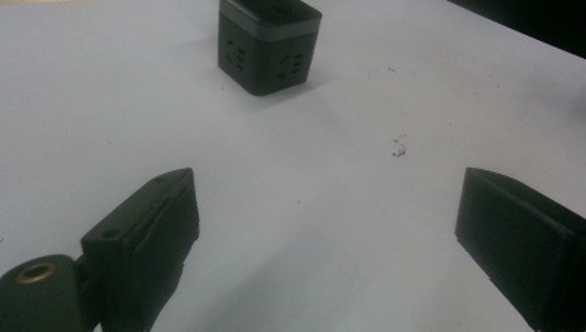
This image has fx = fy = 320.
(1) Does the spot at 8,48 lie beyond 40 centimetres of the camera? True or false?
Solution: false
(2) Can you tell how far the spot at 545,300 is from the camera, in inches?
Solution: 2.6
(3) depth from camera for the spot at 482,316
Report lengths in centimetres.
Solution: 15.7
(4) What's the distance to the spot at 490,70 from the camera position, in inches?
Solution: 14.7
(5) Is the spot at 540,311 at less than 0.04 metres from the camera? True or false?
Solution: false
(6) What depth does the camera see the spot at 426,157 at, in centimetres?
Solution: 23.5
